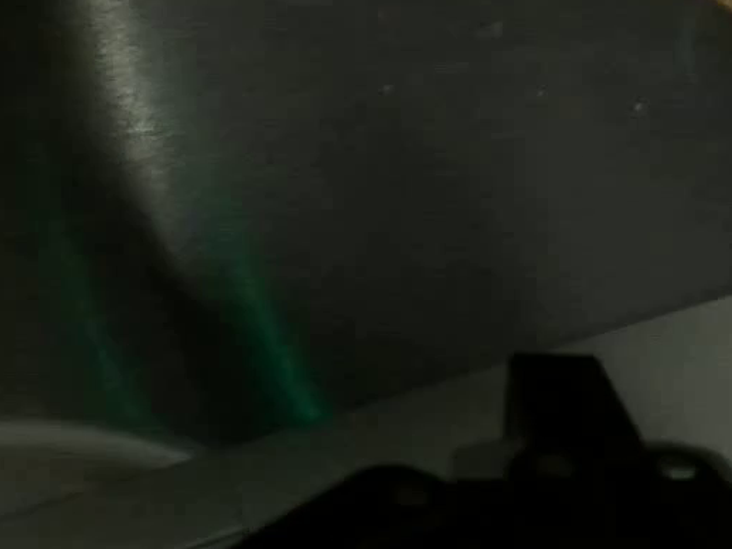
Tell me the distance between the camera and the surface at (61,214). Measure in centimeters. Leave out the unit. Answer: 29.3
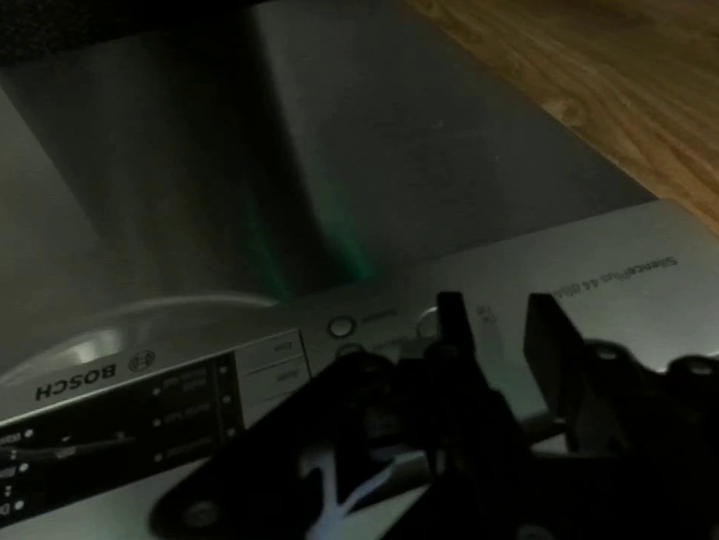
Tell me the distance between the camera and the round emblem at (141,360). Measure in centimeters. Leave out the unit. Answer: 24.8
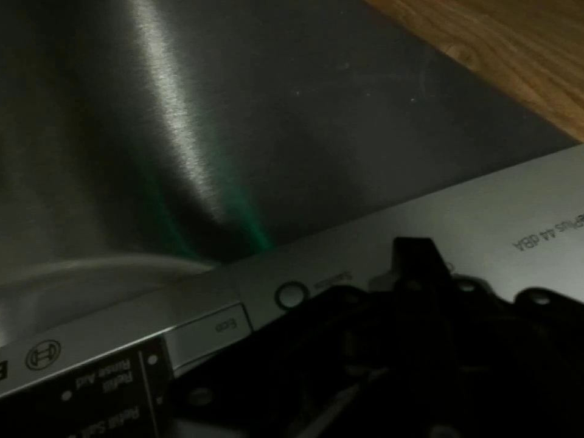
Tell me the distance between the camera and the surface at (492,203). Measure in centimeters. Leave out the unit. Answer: 19.9
